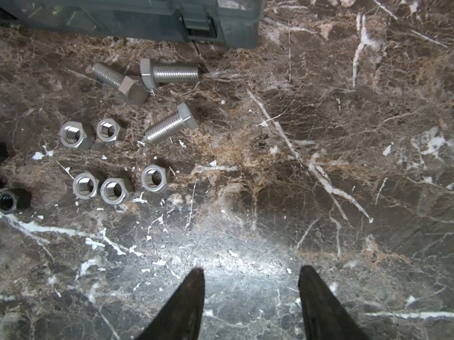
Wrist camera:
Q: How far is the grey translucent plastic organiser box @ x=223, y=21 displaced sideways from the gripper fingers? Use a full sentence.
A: Taken left-right from the claw, the grey translucent plastic organiser box is located 2.4 centimetres to the left.
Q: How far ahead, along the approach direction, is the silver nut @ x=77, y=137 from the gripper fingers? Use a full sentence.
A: The along-axis distance from the fingertips to the silver nut @ x=77, y=137 works out to 12.2 centimetres.
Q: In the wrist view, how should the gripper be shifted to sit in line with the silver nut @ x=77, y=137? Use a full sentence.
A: Getting the TCP in line with the silver nut @ x=77, y=137 takes 17.7 centimetres to the left and 2.8 centimetres up.
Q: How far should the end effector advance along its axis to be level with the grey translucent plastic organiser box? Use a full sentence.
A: Only counting the approach direction, the grey translucent plastic organiser box is forward of the fingertip plane by 12.2 centimetres.
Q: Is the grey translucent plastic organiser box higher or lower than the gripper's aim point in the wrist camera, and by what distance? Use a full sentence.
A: Aligning the fingers with the grey translucent plastic organiser box, as seen in the wrist camera, takes a vertical move of 11.7 centimetres up.
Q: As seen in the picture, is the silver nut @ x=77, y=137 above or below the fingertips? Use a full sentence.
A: The silver nut @ x=77, y=137 appears above the fingertips in the picture.
